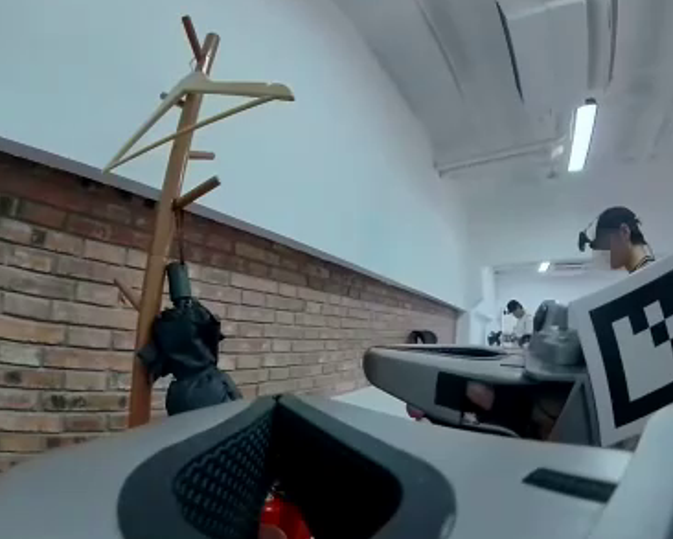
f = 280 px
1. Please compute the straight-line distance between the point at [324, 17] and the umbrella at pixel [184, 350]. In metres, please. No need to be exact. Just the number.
2.00
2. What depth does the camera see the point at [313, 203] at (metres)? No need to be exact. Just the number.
1.12
